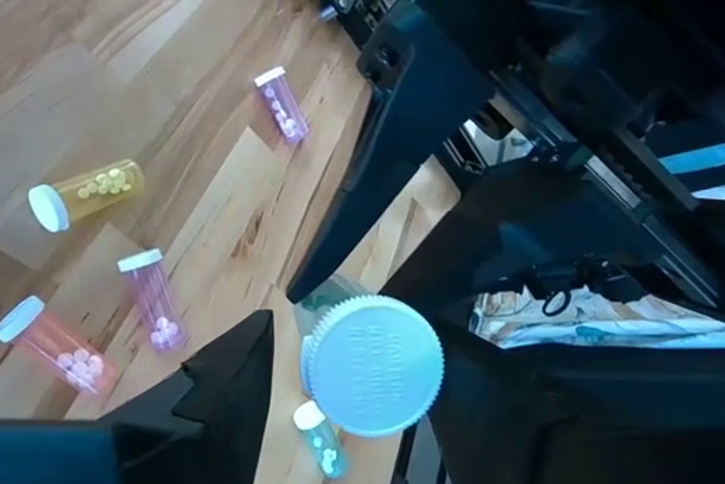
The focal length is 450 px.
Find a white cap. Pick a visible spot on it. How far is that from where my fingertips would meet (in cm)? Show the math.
Where the fingertips would meet: pixel (352, 333), depth ≈ 11.0 cm
White cap: pixel (46, 202), depth ≈ 24.9 cm
Forward = object depth - fingertip depth = 24.9 - 11.0 = 13.9 cm
Right of the fingertips ≈ -15.7 cm
Down from the fingertips ≈ -4.8 cm
Total distance = sqrt(forward^2 + right^2 + down^2) = sqrt(13.9^2 + (-15.7)^2 + (-4.8)^2) = 21.5 cm
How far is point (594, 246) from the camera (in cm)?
13.8
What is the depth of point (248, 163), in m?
0.374
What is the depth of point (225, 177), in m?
0.357
